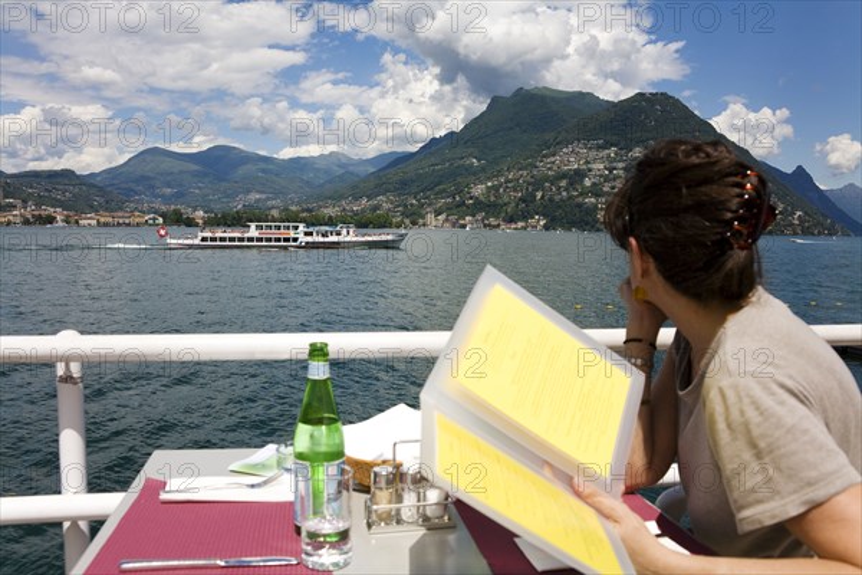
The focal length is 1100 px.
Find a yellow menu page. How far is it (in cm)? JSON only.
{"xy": [542, 378], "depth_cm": 134.9}
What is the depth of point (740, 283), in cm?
139.7
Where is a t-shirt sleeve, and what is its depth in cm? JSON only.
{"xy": [772, 449], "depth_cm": 125.2}
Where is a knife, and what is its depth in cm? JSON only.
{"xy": [201, 562], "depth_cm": 133.0}
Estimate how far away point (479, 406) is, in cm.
125.6
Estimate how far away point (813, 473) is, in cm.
122.9
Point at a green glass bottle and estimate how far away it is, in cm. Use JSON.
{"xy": [316, 437], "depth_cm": 151.3}
